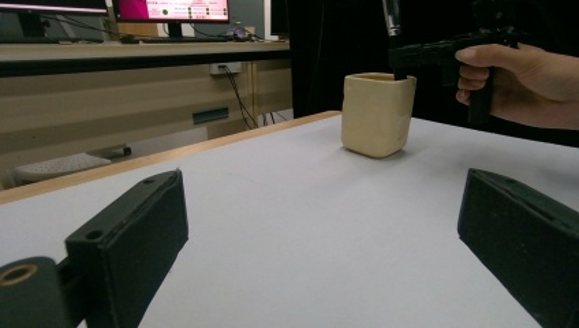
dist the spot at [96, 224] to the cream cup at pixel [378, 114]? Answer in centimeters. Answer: 37.8 centimeters.
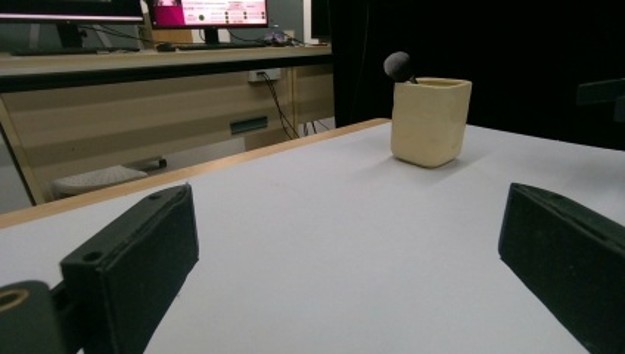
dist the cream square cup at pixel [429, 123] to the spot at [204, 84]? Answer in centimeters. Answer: 125.4 centimeters.
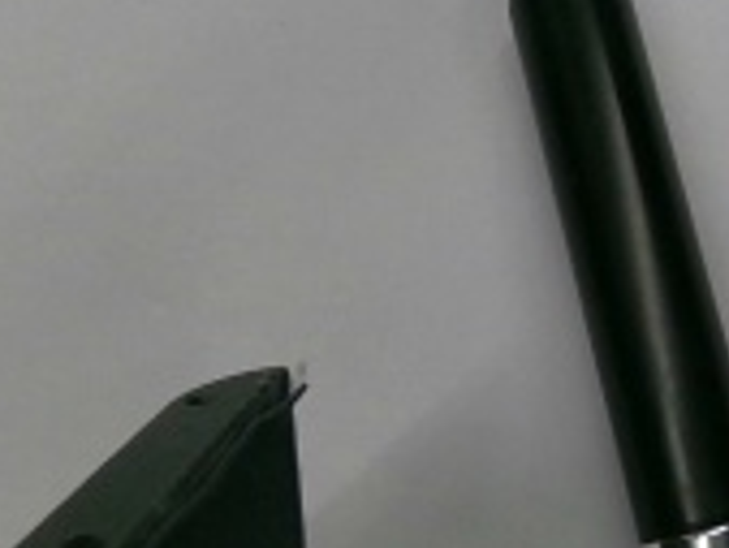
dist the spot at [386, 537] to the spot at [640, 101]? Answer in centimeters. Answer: 6.6 centimeters.
